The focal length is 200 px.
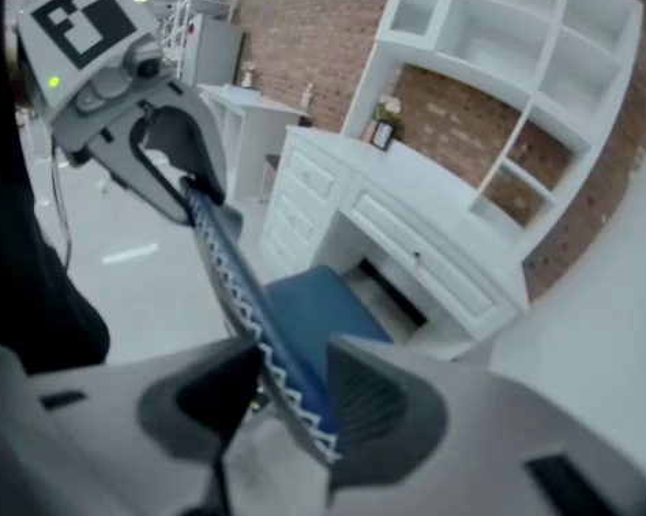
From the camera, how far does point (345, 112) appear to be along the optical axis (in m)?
1.240

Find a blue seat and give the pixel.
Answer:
(318, 300)

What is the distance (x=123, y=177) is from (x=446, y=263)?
643mm

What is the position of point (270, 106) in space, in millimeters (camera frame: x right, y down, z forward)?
(-355, -1108, 1219)

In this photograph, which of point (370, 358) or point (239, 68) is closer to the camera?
point (370, 358)

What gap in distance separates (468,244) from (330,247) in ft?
1.789

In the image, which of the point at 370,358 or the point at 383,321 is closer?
the point at 370,358

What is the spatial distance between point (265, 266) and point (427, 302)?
40.91 inches

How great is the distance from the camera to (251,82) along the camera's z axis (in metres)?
1.694

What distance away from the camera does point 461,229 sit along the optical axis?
57.0 centimetres

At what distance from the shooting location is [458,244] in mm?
489

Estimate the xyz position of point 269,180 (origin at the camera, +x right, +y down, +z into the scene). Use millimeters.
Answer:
(-428, -632, 1532)

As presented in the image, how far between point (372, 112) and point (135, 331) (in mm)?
1658

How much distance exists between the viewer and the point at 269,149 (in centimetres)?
139.9

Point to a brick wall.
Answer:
(312, 4)

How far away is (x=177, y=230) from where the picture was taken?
1.073m

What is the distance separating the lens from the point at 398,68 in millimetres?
879

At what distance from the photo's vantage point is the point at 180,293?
0.851 metres

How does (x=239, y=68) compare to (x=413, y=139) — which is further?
(x=239, y=68)
